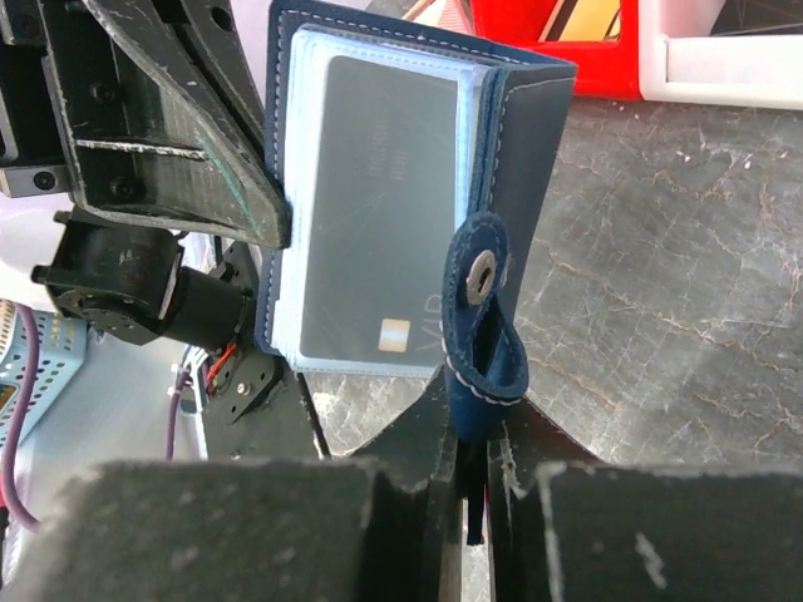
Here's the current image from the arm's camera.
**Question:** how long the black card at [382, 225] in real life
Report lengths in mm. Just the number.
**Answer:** 84

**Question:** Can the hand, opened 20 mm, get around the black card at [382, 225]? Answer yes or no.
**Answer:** No.

